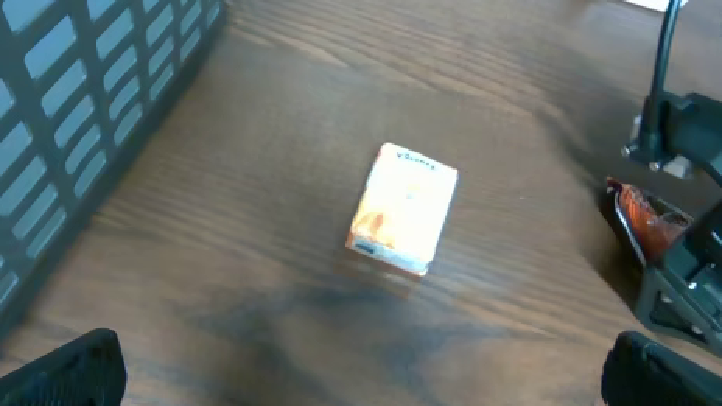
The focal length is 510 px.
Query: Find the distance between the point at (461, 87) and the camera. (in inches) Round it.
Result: 16 inches.
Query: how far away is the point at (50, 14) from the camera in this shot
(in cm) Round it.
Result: It's roughly 17 centimeters from the lens.
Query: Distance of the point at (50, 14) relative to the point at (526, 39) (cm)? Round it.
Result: 39 centimeters or so.
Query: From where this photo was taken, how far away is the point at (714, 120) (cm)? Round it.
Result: Around 26 centimeters.
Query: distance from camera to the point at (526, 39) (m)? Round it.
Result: About 0.45 meters.
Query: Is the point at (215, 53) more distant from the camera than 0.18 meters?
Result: yep
